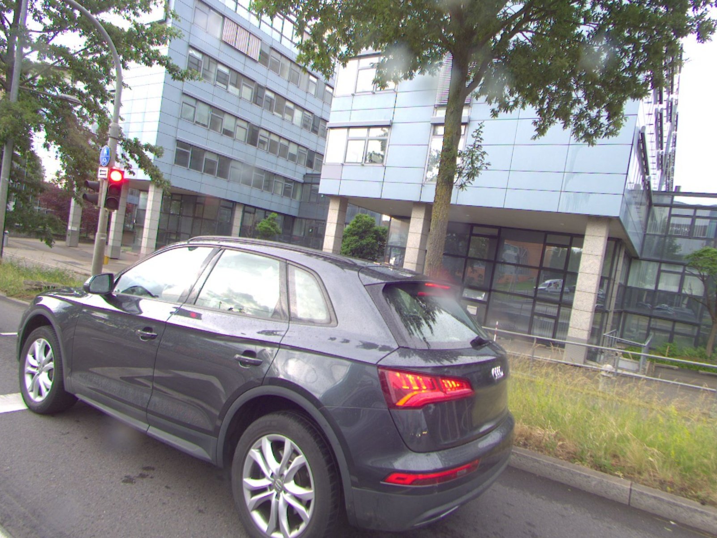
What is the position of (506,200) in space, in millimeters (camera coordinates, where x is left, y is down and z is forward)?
(-5860, -2609, 17446)

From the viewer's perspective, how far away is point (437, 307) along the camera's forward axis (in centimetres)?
323

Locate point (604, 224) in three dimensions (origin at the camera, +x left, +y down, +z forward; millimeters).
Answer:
(-8957, -1540, 15845)

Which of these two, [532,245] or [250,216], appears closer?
[532,245]

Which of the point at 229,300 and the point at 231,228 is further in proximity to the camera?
the point at 231,228

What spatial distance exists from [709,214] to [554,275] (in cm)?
1201

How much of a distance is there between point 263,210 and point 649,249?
102ft

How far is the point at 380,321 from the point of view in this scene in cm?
235

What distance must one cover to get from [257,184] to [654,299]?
115 feet

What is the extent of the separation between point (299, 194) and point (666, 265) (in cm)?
3179

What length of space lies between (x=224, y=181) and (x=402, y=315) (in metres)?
37.4

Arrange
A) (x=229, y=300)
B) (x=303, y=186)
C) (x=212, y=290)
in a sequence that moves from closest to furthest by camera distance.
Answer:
(x=212, y=290) → (x=229, y=300) → (x=303, y=186)

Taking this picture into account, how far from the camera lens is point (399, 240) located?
95.4 feet

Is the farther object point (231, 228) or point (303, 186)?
point (303, 186)

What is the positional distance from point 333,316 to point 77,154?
13.7 meters

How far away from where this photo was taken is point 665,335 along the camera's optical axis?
26.6 metres

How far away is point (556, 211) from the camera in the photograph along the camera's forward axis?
16315mm

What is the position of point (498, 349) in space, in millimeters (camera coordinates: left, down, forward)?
(-952, 524, 2961)

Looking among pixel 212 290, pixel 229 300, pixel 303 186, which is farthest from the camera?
pixel 303 186

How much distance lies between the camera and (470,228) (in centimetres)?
2487

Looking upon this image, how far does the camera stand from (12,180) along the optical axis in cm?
1458

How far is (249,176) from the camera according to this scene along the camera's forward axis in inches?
1553

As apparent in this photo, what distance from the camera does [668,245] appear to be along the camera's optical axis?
26699 millimetres
